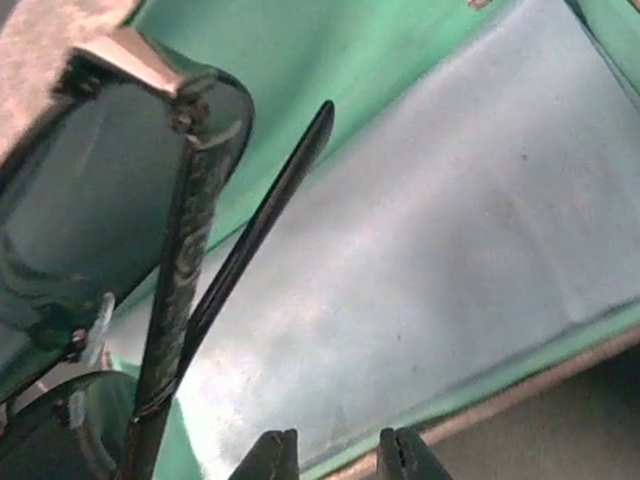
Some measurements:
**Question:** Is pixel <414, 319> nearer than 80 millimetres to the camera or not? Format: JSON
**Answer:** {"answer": false}

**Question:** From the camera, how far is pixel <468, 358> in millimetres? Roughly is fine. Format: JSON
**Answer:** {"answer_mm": 126}

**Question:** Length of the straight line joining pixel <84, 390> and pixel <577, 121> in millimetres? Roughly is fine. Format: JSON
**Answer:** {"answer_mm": 110}

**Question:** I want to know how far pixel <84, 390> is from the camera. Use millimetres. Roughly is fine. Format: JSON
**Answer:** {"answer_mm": 121}

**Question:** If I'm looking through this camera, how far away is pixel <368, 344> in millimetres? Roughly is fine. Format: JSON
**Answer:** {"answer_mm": 140}

